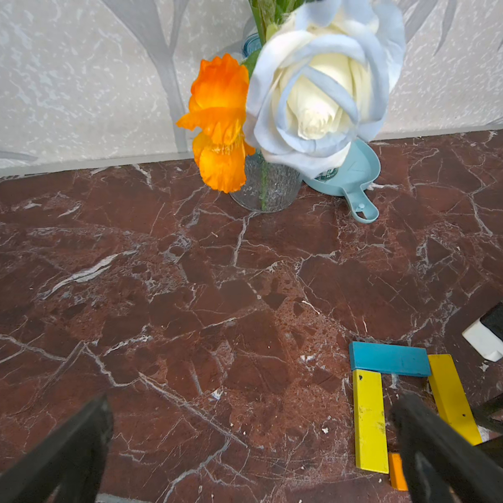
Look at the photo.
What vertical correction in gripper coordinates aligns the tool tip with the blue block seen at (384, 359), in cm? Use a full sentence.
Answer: The TCP, moving up or down in gripper coordinates to center on the blue block seen at (384, 359), needs to go 17.0 cm down.
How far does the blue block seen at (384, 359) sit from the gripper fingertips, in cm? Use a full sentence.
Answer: The Euclidean distance from the gripper fingertips to the blue block seen at (384, 359) is 29.2 cm.
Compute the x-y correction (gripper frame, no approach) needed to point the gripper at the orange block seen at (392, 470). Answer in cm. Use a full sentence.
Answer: Aligning the claw with the orange block seen at (392, 470) in the gripper frame takes 14.1 cm to the right and 22.4 cm down.
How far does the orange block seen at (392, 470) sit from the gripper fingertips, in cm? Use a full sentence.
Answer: The Euclidean distance from the gripper fingertips to the orange block seen at (392, 470) is 28.1 cm.
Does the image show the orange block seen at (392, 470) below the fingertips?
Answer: Yes.
